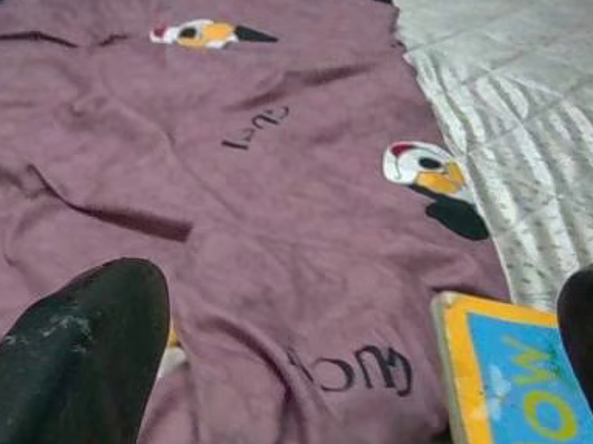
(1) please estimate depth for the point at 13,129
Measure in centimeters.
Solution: approximately 51.9 cm
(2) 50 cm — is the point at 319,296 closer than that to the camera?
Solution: yes
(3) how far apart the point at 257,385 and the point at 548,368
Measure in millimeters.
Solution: approximately 179 mm
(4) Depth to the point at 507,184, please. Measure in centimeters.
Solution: approximately 54.6 cm
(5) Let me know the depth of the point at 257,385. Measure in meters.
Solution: approximately 0.272 m
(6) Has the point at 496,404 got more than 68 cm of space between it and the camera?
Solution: no
